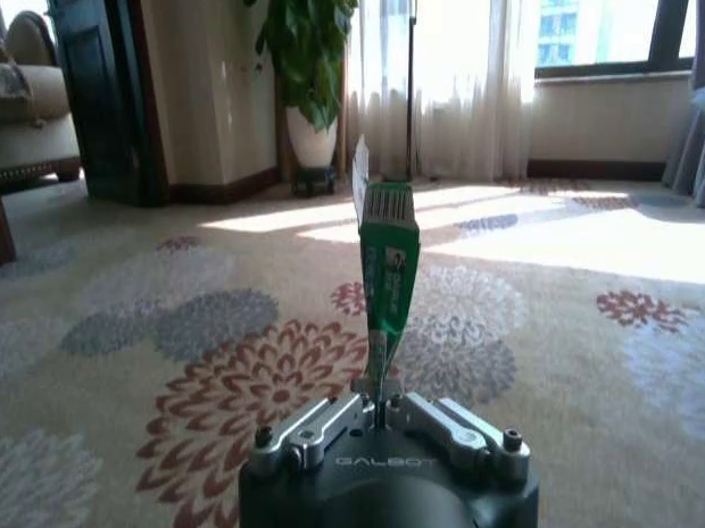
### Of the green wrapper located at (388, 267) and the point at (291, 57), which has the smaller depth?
the green wrapper located at (388, 267)

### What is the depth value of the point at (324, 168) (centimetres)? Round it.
237 centimetres from the camera.

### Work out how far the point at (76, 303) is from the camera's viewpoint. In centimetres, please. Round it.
Its depth is about 127 centimetres.

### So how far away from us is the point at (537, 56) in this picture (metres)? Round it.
Maybe 2.41 metres.

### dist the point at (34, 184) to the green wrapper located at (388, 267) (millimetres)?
About 4037 millimetres apart.

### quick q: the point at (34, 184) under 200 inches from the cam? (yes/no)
Yes

